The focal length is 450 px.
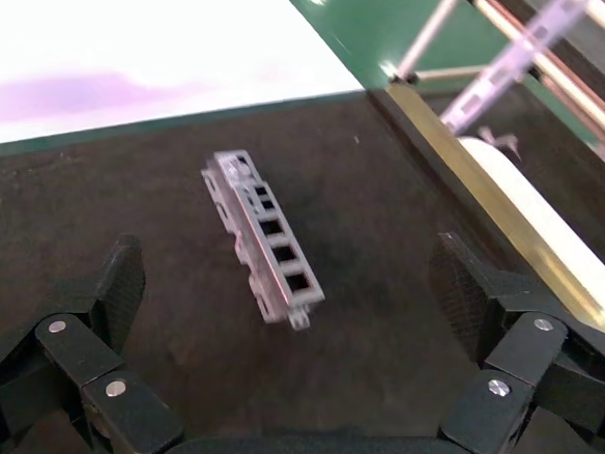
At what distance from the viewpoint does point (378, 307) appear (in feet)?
1.09

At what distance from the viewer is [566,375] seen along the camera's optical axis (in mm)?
104

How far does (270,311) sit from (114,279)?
0.569ft

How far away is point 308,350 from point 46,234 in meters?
0.18

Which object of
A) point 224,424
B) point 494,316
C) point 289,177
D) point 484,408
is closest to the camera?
point 484,408

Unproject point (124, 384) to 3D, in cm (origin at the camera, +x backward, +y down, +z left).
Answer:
(-8.3, 3.0, 3.4)

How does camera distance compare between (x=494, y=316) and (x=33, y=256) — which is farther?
(x=33, y=256)

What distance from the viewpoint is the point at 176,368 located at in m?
0.25

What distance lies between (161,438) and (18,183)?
0.854 feet

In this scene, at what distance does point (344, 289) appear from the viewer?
1.077ft

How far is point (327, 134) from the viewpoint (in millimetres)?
415

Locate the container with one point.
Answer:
(262, 231)

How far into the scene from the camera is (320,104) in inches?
17.03

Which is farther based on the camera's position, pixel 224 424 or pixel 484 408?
pixel 224 424

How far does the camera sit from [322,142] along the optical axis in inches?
15.98

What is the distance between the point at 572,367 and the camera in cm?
10.3

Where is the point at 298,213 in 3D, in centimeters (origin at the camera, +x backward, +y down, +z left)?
(-34.9, -1.1, 0.4)
